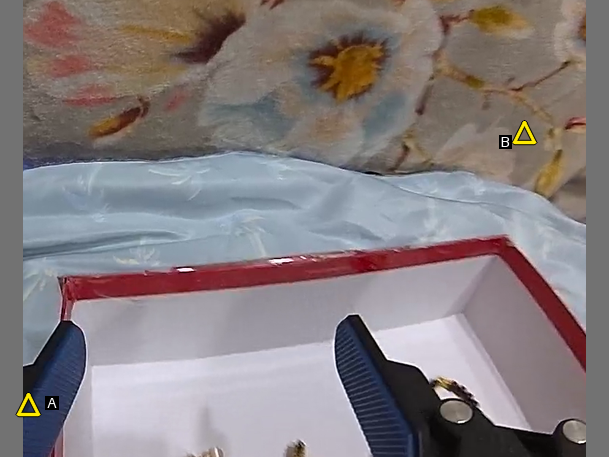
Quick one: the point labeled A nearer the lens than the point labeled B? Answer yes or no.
Yes
